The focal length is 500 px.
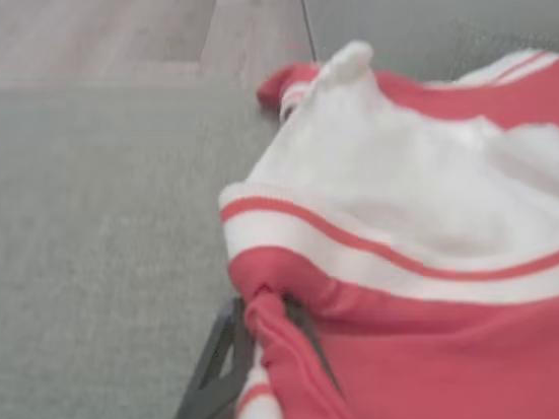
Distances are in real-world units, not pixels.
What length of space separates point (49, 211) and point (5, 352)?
0.059 m

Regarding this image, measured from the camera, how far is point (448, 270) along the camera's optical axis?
126 millimetres

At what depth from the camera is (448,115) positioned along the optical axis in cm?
21.4

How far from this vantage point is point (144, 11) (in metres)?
1.267

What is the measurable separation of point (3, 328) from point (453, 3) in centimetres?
43.0

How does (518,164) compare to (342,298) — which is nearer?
(342,298)

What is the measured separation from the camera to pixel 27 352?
12.0cm

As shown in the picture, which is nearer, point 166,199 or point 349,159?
point 349,159

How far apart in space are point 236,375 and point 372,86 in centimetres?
13.6

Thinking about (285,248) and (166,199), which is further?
(166,199)

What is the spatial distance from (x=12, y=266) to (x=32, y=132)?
0.087 metres

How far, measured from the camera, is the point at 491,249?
5.30 inches

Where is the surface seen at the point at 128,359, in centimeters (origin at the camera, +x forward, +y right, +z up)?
(11.9, -3.8, -3.7)

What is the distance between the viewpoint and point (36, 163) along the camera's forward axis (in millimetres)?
191

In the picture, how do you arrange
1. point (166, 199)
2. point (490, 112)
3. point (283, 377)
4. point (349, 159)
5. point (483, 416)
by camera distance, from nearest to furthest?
1. point (283, 377)
2. point (483, 416)
3. point (349, 159)
4. point (166, 199)
5. point (490, 112)

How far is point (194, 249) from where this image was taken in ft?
0.494

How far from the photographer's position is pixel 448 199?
14.8 cm

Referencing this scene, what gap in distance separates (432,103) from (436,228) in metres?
0.103

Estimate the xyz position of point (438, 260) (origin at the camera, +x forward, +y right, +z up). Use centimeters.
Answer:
(12.9, 4.1, -1.3)

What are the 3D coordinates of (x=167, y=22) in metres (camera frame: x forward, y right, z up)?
(1.225, -0.266, 0.440)

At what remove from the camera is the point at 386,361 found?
0.342ft

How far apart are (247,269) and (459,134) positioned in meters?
0.116

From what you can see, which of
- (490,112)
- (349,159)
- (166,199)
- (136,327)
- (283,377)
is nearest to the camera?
(283,377)
